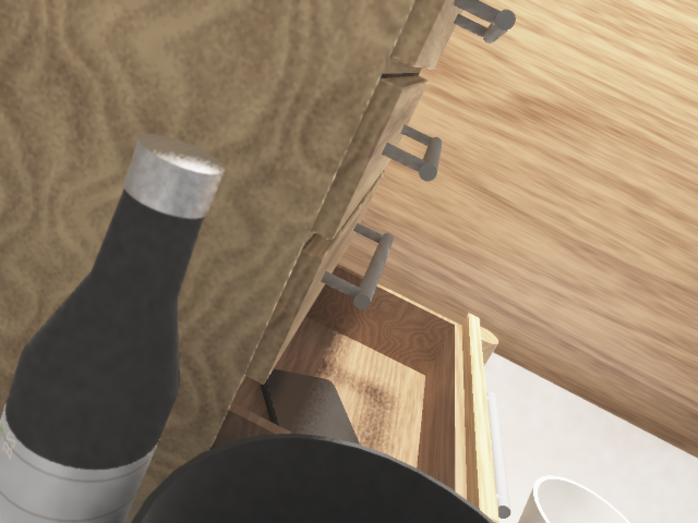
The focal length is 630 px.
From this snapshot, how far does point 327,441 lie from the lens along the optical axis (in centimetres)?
30.5

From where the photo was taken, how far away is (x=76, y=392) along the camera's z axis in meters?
0.216

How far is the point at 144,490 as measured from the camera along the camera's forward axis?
0.367 metres

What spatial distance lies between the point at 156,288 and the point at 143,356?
26 millimetres

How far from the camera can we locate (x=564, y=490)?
17.83 inches

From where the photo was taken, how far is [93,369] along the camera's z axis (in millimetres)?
217

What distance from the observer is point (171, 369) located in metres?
0.238

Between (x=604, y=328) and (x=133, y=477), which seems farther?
(x=604, y=328)

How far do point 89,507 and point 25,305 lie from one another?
0.149m

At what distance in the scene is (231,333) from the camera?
32.8 centimetres

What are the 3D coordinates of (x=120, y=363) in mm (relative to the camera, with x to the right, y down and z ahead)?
(-80, 36, 219)

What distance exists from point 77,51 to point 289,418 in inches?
11.54

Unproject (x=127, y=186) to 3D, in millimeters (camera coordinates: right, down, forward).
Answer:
(-74, -25, 209)

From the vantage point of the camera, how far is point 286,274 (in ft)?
1.027

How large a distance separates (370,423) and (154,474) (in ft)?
0.702

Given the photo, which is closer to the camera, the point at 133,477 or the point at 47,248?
the point at 133,477

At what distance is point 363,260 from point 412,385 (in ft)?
0.999

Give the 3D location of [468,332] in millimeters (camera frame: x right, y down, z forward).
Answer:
(114, 68, 596)

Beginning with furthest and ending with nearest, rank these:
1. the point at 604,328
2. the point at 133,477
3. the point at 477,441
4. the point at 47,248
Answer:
the point at 604,328
the point at 477,441
the point at 47,248
the point at 133,477

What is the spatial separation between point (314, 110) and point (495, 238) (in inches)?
23.83

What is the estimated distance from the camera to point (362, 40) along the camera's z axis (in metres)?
0.276

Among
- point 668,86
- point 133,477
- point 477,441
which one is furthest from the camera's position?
point 668,86
